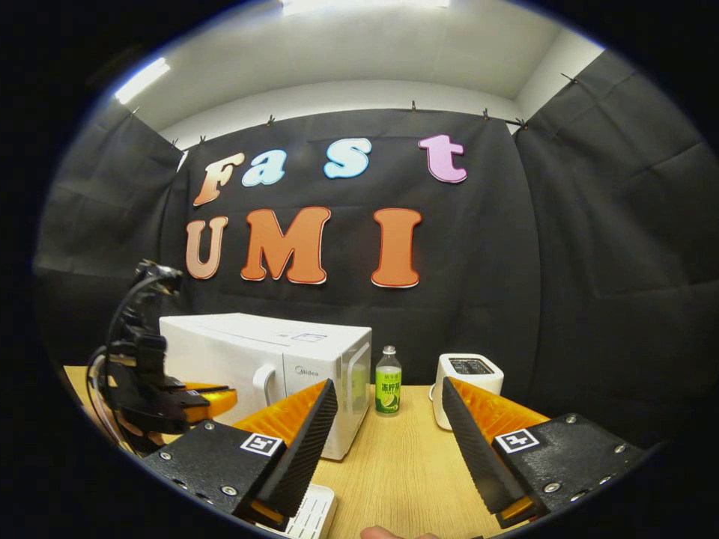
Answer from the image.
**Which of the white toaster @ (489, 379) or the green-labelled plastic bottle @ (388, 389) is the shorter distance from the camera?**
The white toaster is closest.

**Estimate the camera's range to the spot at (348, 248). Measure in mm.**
I'd say 774 mm.

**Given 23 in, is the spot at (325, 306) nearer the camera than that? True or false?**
False

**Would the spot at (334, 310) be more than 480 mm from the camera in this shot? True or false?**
True

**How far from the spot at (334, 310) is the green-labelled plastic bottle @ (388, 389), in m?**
roughly 0.346 m

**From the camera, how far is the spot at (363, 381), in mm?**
452 mm from the camera.

